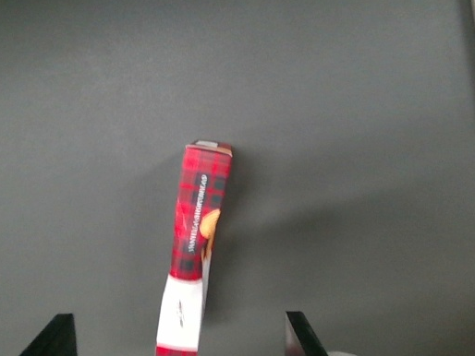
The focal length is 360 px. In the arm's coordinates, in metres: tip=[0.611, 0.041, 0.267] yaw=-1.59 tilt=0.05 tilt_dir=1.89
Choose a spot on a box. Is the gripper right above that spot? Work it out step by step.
Box: at (200, 242)
Where the gripper would land: (197, 227)
Gap right in the picture: about 0.002 m
Gap up in the picture: about -0.014 m
Picture right, in the arm's axes = (cos(yaw), sin(yaw)) = (cos(-1.59), sin(-1.59)) = (-0.019, -1.000)
Picture up, in the arm's axes = (-sin(yaw), cos(yaw)) = (1.000, -0.019)
Move = gap right * picture right + gap up * picture up = 0.002 * (-0.019, -1.000) + (-0.014) * (1.000, -0.019) = (-0.014, -0.002) m
Goal = tip + move = (0.611, 0.041) + (-0.014, -0.002) = (0.597, 0.039) m
Distance to move = sqrt((-0.014)^2 + (-0.002)^2) = 0.014 m
Lined up (within 0.02 m)? 0.014 < 0.02, so yes
